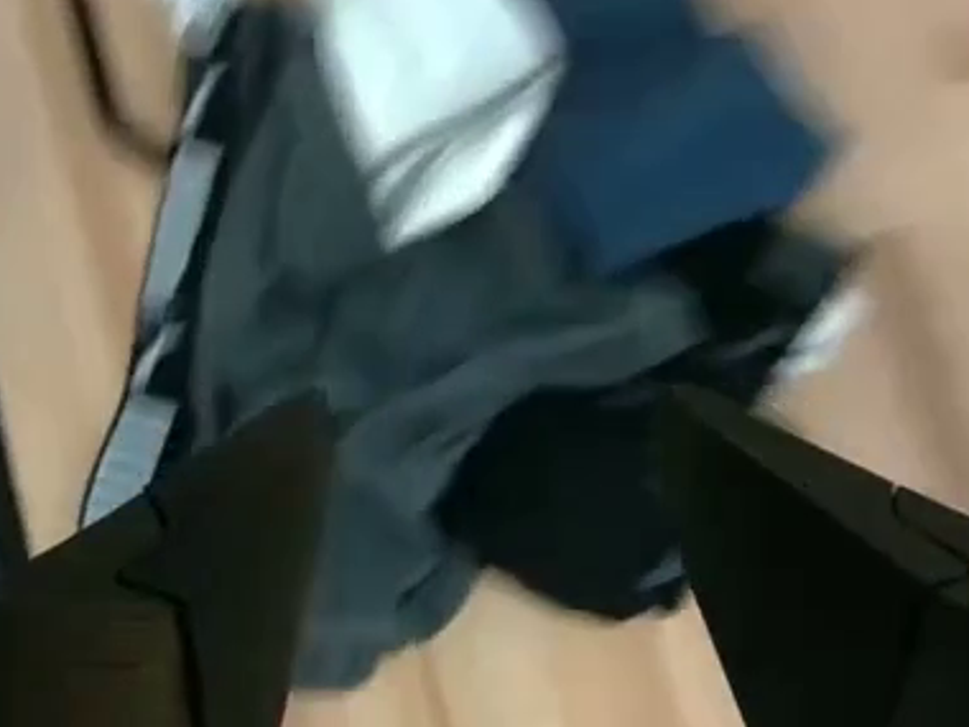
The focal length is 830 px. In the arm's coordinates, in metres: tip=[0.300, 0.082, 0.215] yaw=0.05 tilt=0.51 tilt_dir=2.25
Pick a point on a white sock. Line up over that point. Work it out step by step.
White sock: at (424, 14)
Where the gripper would land: (626, 376)
Offset right in the picture ≈ -0.075 m
Offset up in the picture ≈ 0.134 m
Picture right, in the arm's axes = (cos(yaw), sin(yaw)) = (cos(0.05), sin(0.05)) = (0.999, 0.050)
Picture up, in the arm's axes = (-sin(yaw), cos(yaw)) = (-0.050, 0.999)
Move = offset right * picture right + offset up * picture up = -0.075 * (0.999, 0.050) + 0.134 * (-0.050, 0.999) = (-0.082, 0.130) m
New position = tip + move = (0.300, 0.082) + (-0.082, 0.130) = (0.218, 0.212) m
Distance to move = sqrt((-0.082)^2 + 0.130^2) = 0.154 m
Lined up to begin with (within 0.02 m)? 0.154 >= 0.02, so no
